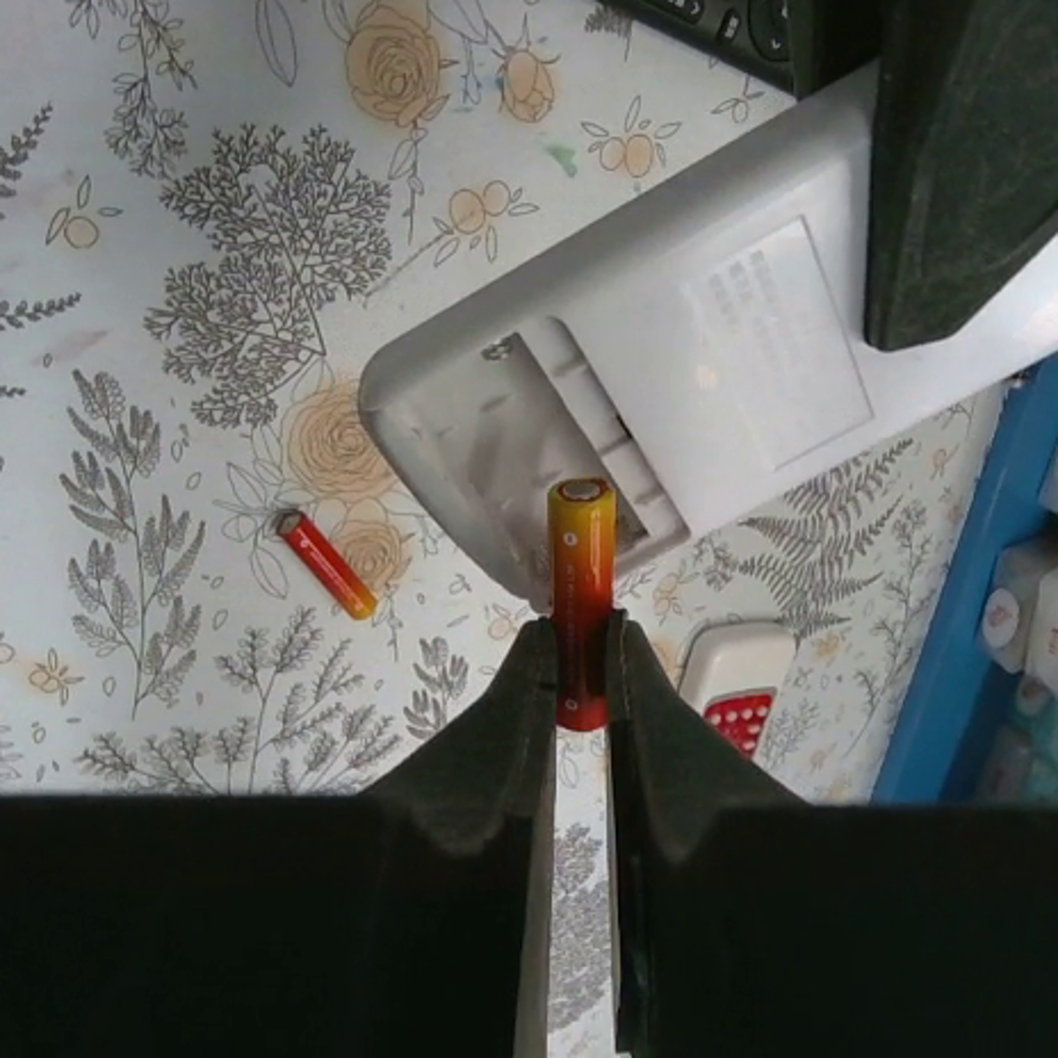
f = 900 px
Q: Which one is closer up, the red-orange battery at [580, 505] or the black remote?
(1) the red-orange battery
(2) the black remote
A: (1) the red-orange battery
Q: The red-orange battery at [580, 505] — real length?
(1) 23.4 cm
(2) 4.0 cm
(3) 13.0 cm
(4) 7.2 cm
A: (2) 4.0 cm
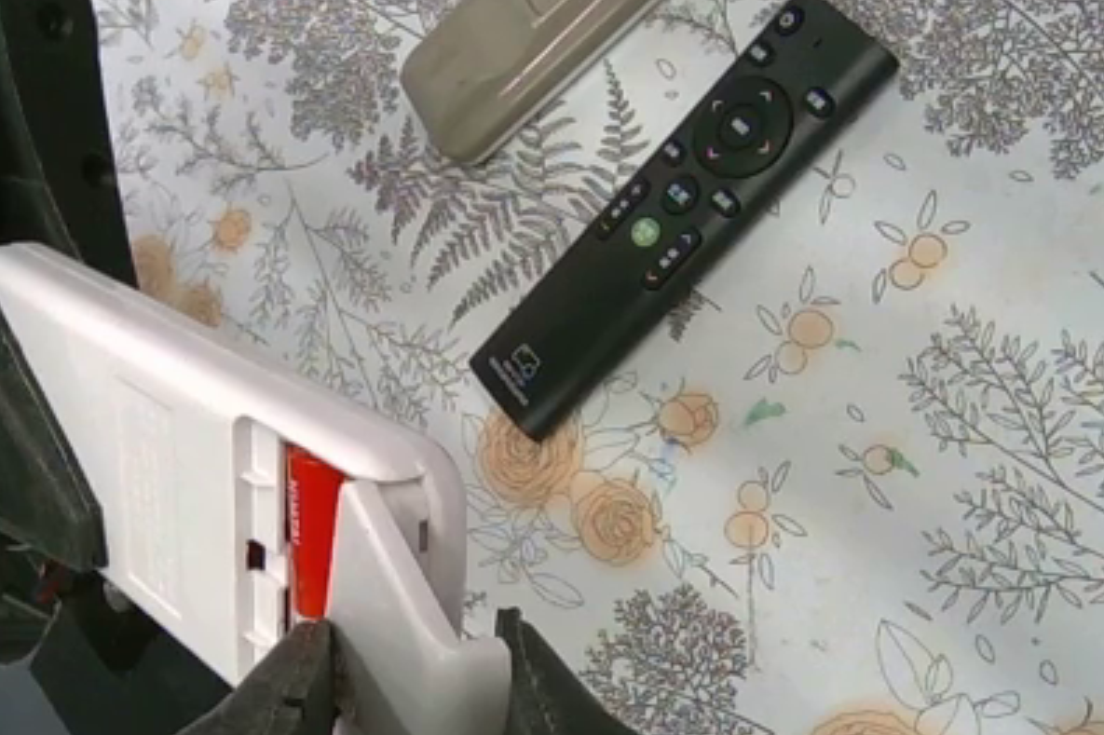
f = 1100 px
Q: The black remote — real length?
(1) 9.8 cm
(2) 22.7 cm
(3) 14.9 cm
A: (3) 14.9 cm
